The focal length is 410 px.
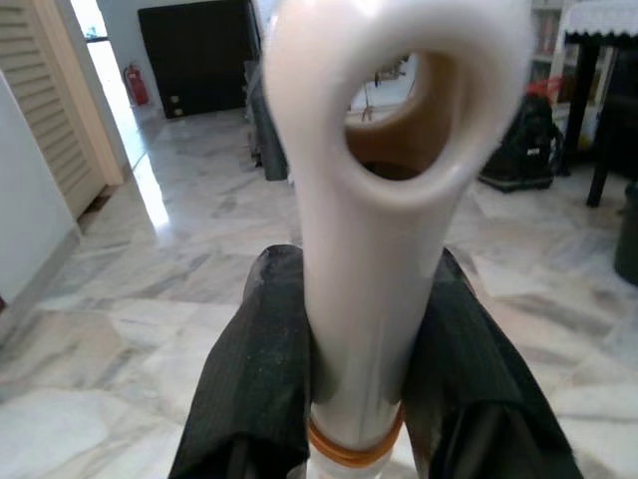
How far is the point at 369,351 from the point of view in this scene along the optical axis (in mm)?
66

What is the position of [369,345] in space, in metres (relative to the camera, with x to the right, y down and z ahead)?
(0.008, 0.017, 0.065)

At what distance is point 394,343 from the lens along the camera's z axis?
0.216 ft

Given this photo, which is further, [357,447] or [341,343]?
[357,447]

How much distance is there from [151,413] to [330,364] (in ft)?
3.539

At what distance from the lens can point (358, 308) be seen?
0.060m

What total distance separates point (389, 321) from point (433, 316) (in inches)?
0.54

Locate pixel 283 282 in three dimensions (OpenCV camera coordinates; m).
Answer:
(-0.007, 0.008, 0.073)

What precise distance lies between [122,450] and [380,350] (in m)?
1.062

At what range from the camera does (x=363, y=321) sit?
0.203 feet

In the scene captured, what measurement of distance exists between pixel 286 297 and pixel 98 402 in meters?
1.173

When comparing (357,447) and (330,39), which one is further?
(357,447)

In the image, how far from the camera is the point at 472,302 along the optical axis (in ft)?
0.244

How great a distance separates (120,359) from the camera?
1.137 metres

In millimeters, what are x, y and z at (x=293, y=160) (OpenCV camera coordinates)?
(-4, -11, 60)

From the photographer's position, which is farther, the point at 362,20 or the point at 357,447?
the point at 357,447

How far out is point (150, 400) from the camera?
3.308 feet

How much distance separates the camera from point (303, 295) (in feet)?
0.228

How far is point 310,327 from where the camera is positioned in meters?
0.068
